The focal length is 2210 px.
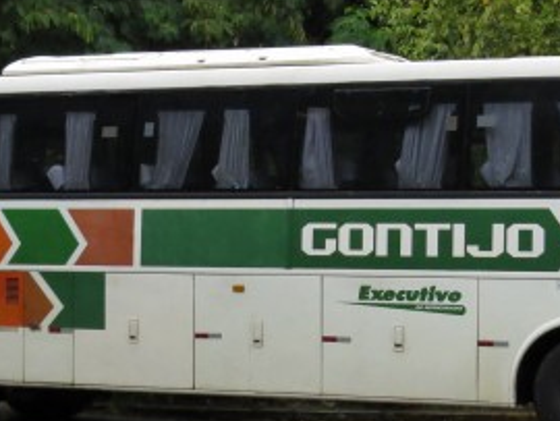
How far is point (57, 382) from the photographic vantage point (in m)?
21.2

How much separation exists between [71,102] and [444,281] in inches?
170

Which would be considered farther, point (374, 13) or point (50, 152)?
point (374, 13)

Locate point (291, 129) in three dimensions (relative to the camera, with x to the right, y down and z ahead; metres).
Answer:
(0.10, -0.73, 19.83)

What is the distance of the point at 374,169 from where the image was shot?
1938 centimetres

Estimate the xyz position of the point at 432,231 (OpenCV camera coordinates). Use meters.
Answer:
(1.32, 0.18, 19.06)

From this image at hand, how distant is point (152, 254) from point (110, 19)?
9872 millimetres

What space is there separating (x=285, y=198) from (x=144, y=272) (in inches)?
65.9

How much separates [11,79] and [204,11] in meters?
8.47

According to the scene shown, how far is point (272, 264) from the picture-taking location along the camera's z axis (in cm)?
1981

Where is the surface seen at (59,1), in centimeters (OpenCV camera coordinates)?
(-287, -273, 2881)

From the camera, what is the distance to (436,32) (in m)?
25.6

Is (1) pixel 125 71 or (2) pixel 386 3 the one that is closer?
(1) pixel 125 71

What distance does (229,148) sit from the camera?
20134 mm

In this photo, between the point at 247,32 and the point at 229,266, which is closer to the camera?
the point at 229,266

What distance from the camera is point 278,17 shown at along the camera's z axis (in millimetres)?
30741

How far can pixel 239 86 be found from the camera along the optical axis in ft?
66.2

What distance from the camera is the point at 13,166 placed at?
70.0 feet

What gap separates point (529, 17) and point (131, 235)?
5776 mm

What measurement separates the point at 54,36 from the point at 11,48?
717 millimetres

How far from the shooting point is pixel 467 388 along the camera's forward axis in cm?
1893
